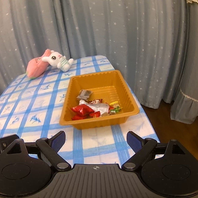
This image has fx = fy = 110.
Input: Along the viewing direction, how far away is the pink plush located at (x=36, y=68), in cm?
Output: 63.6 centimetres
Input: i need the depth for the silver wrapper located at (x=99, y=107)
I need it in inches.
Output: 14.1 inches
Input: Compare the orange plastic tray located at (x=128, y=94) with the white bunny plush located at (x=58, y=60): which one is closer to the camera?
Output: The orange plastic tray
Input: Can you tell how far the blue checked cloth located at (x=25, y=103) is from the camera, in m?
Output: 0.478 metres
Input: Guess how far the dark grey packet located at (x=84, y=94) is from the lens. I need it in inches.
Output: 16.3 inches
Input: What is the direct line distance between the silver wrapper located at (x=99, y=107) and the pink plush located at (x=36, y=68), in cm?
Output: 53.2 centimetres
